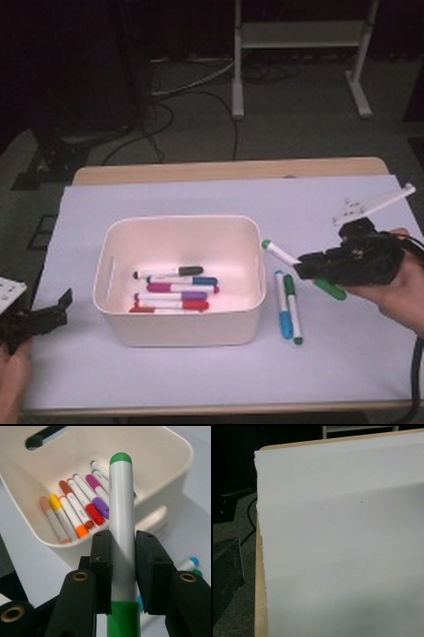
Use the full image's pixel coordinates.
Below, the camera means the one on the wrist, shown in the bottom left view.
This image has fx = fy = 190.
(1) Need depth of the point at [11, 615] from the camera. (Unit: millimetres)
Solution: 55 mm from the camera.
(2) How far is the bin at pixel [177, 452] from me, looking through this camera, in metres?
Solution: It's roughly 0.217 m from the lens.
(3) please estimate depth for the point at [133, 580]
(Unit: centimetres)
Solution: Its depth is about 9.2 cm.
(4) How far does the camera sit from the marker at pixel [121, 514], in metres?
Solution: Estimated at 0.101 m.
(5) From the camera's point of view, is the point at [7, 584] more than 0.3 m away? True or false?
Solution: true
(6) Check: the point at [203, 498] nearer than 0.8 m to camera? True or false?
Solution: true
